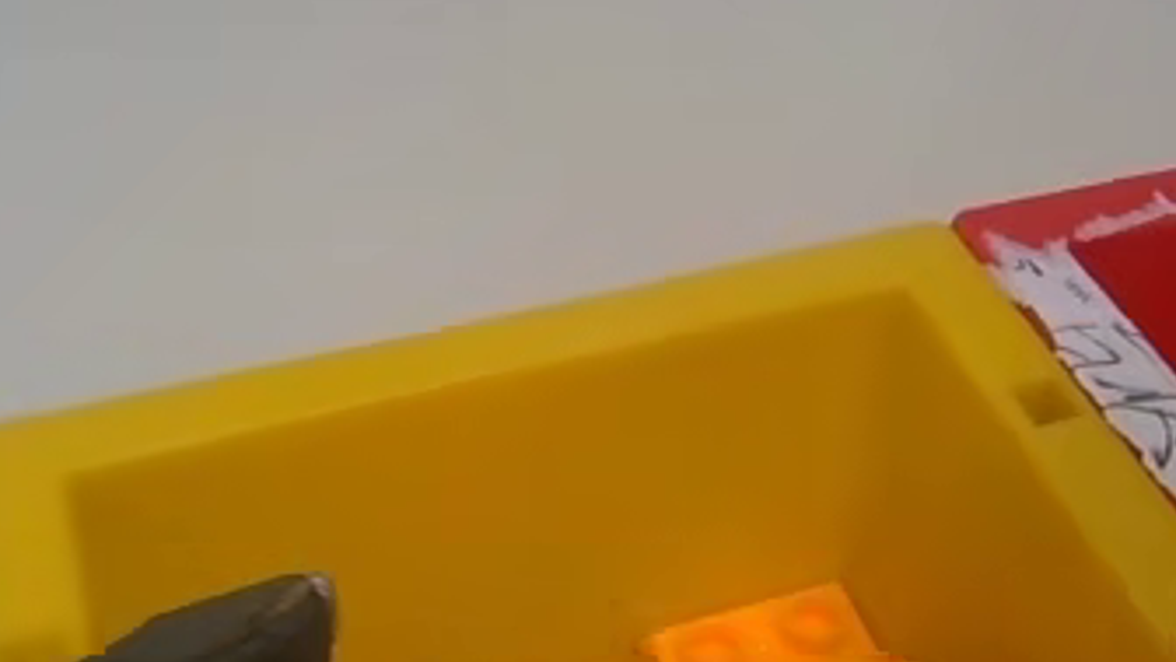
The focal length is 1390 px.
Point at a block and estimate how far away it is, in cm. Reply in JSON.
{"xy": [792, 628], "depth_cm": 19.0}
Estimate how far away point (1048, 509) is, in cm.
14.6
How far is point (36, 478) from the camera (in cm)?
14.2
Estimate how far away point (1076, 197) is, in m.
0.174
